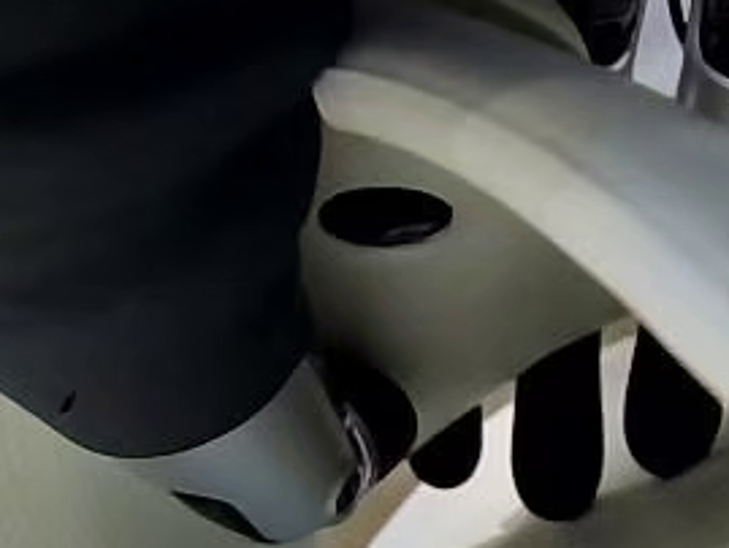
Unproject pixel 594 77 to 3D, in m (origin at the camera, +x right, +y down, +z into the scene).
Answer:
(0.018, -0.015, 0.066)

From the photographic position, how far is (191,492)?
0.308ft

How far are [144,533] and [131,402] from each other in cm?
4.8

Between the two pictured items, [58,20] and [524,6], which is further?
[524,6]

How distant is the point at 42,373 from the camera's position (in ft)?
0.25

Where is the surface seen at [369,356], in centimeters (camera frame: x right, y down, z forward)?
(0.1, 1.0, 10.8)

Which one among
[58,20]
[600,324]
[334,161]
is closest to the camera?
[58,20]

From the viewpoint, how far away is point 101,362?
7.6 cm

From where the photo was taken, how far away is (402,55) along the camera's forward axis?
0.07 m

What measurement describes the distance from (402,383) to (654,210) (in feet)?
0.20

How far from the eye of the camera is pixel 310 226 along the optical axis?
9.0 cm

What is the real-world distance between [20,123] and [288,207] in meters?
0.02

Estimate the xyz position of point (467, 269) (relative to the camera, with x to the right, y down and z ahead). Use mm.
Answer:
(12, -1, 97)

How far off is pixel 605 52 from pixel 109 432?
0.08 meters

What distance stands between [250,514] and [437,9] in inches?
2.17

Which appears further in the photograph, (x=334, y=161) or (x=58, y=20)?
(x=334, y=161)

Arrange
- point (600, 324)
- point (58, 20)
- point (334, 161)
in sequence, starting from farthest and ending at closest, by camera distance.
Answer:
1. point (600, 324)
2. point (334, 161)
3. point (58, 20)

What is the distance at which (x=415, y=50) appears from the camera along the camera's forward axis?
7.0cm

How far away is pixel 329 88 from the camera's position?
72 millimetres

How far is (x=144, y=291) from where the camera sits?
0.229ft

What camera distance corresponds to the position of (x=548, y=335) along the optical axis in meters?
0.11
